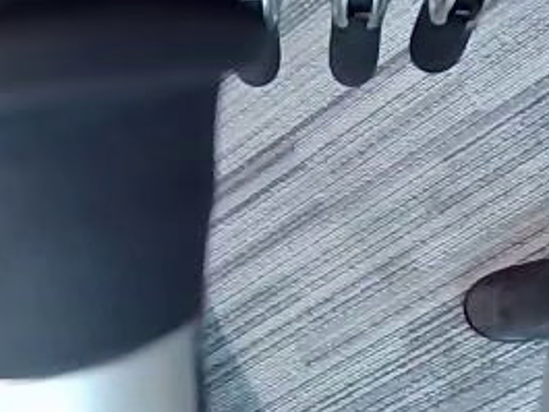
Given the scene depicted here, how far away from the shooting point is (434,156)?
1.919 ft

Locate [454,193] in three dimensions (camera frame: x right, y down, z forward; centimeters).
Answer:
(16.3, -1.2, 57.2)

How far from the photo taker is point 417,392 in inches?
21.80

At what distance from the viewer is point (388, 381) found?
22.19 inches

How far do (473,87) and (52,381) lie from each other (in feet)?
1.90

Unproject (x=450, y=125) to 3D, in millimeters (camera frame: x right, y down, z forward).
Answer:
(163, -75, 586)

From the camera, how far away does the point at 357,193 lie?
60.4 cm

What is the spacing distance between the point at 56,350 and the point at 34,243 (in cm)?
1.0

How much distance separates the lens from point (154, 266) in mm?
60

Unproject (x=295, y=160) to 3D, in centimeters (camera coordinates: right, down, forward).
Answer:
(2.0, -4.7, 63.4)

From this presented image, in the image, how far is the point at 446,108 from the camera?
23.20 inches

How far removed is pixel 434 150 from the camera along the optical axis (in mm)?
586

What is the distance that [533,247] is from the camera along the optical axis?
0.54 metres

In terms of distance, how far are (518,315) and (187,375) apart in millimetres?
492

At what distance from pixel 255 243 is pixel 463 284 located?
0.666 feet

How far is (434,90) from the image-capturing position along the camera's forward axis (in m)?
0.60

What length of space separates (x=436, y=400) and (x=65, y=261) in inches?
21.36
